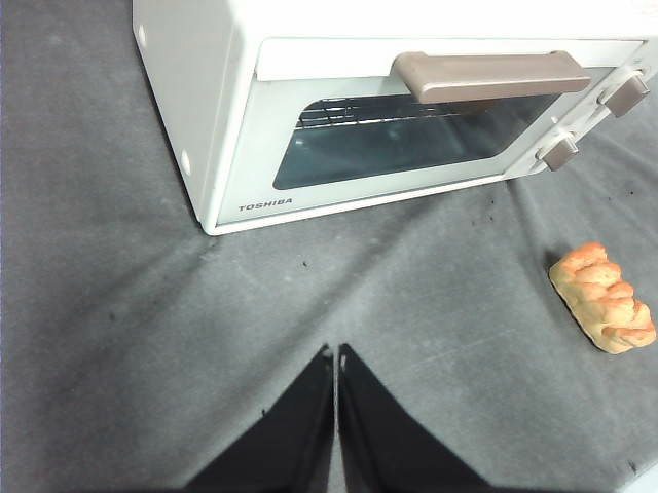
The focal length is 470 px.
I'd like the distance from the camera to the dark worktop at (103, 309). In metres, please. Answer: It's roughly 0.316m from the lens.
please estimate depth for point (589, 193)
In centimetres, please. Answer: Roughly 57.2cm from the viewpoint.
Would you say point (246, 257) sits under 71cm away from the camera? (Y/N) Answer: Y.
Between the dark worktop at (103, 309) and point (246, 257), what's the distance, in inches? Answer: Around 4.2in, point to point.
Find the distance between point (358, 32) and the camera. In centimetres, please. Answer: 21.6cm or so.
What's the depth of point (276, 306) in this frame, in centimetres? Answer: Roughly 36.0cm from the viewpoint.
